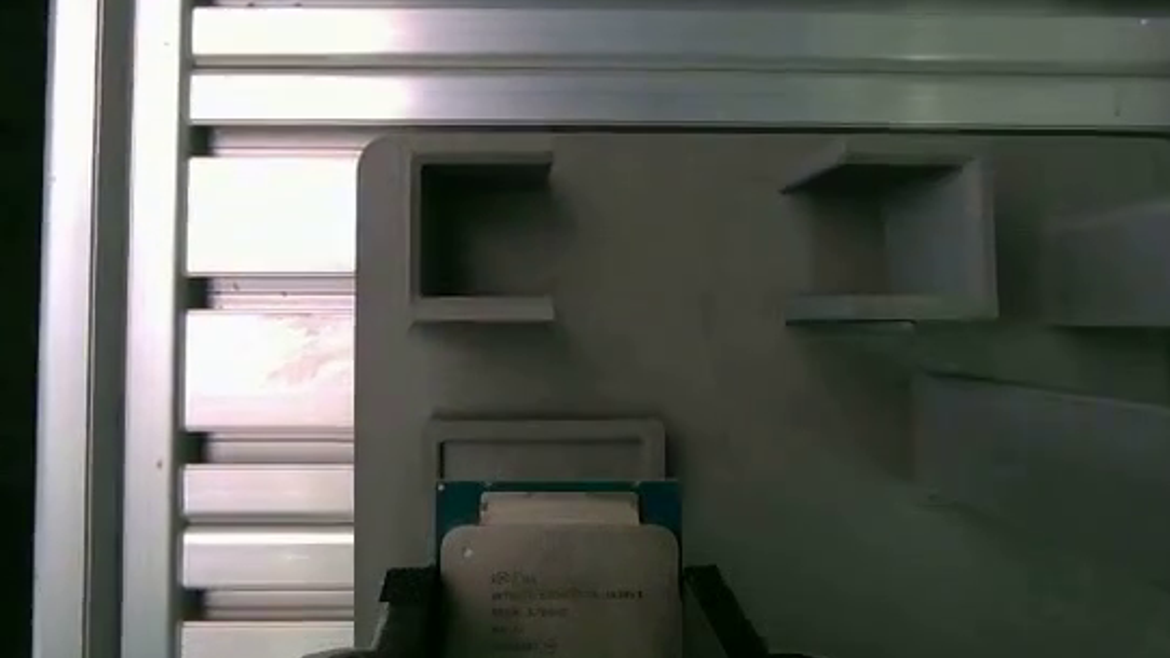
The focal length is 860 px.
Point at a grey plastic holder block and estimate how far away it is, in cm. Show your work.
Pixel: (1121, 266)
Endpoints: (1122, 208), (1122, 326)
Apparent span = 326 − 208 = 118 px
Actual span ≈ 2.7 cm
Distance = focal length × actual span ÷ apparent span = 860 × 2.7 ÷ 118 = 19.7 cm
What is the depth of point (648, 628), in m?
0.150
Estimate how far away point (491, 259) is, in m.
0.218
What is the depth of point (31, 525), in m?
1.040
